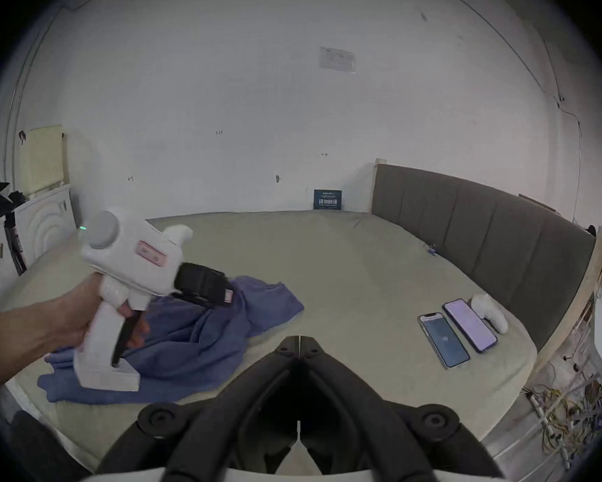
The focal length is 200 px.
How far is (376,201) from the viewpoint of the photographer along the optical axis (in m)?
1.108

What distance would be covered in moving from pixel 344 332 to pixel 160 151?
1305 millimetres

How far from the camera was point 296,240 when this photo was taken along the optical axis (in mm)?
744

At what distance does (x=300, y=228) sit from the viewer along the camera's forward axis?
86.4cm

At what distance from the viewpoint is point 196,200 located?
3.545 ft

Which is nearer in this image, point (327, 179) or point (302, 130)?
point (302, 130)

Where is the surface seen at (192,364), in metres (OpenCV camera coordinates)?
(-0.172, 0.191, 0.241)

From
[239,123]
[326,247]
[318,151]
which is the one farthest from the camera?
[318,151]

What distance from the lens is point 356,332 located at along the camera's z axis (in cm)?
35.0

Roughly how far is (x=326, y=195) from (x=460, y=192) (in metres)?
0.794

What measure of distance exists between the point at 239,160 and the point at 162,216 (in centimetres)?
61.1

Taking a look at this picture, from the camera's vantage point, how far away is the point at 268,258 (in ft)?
1.995

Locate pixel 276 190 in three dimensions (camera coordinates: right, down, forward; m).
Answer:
(-0.146, -0.297, 1.147)

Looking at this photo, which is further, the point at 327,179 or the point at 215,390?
the point at 327,179

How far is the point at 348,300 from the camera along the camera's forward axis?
437mm

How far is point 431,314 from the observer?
1.236 feet

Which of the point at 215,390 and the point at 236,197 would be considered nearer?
the point at 215,390

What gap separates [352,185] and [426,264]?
0.780 meters

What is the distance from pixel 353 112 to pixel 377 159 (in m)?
0.327

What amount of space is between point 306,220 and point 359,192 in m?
0.475

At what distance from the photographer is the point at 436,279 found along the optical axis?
1.594 feet

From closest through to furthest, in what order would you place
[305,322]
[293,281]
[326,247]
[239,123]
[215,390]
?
1. [215,390]
2. [305,322]
3. [293,281]
4. [326,247]
5. [239,123]

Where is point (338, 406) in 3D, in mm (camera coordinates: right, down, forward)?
(13, 57, 52)
